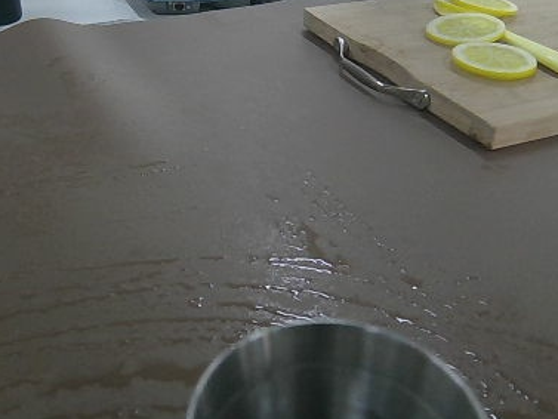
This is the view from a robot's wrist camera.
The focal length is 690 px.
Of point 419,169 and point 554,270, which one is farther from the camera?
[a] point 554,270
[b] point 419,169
b
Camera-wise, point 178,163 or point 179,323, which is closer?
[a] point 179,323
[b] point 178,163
a
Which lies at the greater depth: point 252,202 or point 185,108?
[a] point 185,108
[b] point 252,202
a
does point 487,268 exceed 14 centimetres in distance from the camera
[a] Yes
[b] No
a
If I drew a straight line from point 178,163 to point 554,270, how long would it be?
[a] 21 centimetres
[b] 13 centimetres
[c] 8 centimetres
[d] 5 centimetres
a
